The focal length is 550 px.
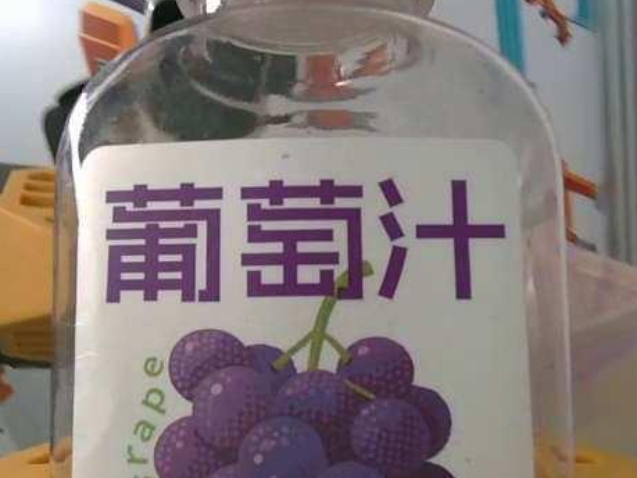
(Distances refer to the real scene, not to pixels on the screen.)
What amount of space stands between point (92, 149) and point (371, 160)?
3.5 cm

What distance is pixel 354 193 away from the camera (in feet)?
0.218

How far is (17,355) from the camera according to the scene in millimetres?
140

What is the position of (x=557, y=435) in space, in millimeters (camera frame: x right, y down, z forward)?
(29, 24, 66)

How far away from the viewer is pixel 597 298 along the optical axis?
0.570 m

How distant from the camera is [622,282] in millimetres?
534

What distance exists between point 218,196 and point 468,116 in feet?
0.109

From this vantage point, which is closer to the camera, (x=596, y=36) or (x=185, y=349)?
(x=185, y=349)

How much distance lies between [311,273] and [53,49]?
66.0 centimetres

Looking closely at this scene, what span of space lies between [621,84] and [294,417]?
33.87 inches

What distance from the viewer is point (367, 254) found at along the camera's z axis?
6.5 cm

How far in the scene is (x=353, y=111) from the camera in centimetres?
7.0

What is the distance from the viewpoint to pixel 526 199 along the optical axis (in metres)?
0.069

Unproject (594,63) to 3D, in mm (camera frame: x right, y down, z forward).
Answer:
(391, -248, 784)

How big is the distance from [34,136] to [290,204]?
660 mm

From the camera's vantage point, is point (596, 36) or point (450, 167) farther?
point (596, 36)

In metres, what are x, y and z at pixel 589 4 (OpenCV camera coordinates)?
(0.372, -0.321, 0.762)

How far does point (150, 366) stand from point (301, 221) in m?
0.024

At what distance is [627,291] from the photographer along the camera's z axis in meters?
0.528

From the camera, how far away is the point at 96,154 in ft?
0.222
